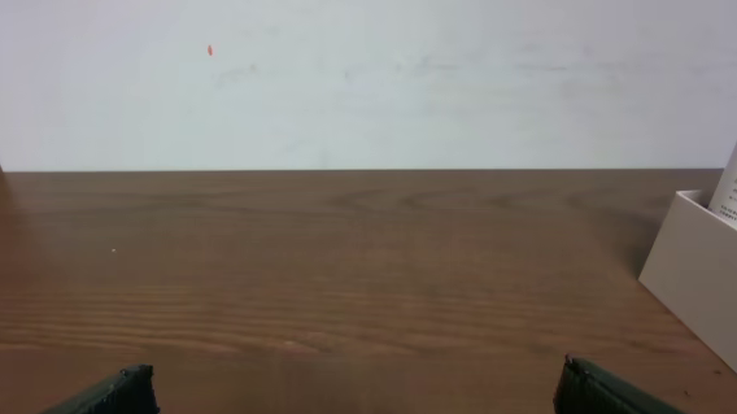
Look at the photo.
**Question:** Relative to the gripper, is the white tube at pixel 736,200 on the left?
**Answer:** no

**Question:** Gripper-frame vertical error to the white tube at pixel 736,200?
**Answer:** down by 3.6 cm

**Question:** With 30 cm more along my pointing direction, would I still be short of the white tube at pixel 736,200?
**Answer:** no

